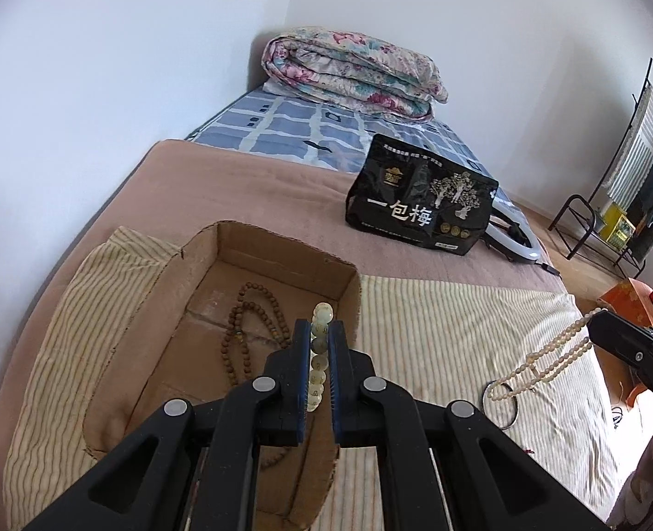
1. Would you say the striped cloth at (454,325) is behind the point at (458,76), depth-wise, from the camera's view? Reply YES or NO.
NO.
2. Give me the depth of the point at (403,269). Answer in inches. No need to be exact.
The camera is 16 in from the point at (403,269).
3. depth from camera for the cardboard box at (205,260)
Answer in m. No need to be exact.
Roughly 0.29 m from the viewpoint.
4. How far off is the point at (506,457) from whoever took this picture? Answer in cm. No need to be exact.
Depth: 5 cm.
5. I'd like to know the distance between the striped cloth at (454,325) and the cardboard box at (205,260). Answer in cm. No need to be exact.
Just about 33 cm.
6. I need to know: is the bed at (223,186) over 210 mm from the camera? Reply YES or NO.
YES.
